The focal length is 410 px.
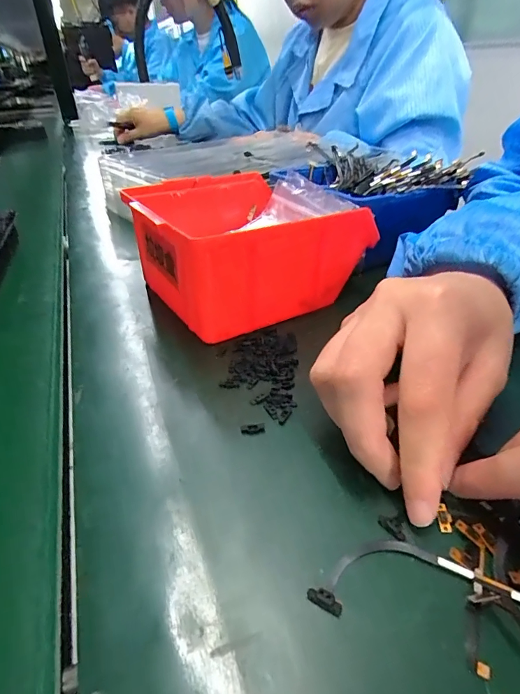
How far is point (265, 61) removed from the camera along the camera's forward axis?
122.8cm

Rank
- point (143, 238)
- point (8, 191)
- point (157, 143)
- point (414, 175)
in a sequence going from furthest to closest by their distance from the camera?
point (8, 191) → point (157, 143) → point (414, 175) → point (143, 238)

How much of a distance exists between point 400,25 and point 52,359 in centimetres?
60.0

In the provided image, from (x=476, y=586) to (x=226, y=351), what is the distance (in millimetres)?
157

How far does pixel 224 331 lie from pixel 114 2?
152.1 cm

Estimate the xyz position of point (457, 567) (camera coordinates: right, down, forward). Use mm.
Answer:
(64, 71, 132)

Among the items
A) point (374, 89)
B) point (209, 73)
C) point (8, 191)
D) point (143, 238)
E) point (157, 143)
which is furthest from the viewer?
point (209, 73)

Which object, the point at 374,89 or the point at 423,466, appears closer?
the point at 423,466

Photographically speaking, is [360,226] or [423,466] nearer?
[423,466]

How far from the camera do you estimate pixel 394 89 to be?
55.2 cm

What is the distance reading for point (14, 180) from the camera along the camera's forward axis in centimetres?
96.7

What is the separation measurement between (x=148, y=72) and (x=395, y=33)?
52.90 inches

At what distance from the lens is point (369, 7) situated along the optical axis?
55.8 cm

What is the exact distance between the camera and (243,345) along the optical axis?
23.8 centimetres

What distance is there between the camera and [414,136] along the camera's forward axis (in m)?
0.57

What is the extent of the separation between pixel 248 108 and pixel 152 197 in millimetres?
648

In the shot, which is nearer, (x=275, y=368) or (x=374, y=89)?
(x=275, y=368)

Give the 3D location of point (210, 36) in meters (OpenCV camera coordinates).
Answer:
(-0.136, -0.863, 1.126)

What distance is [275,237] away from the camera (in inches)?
8.64

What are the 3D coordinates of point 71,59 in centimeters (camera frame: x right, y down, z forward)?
(-68.1, -104.3, 147.4)

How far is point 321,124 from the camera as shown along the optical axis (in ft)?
2.18

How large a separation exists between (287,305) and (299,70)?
650 millimetres

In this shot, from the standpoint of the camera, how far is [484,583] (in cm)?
12.8
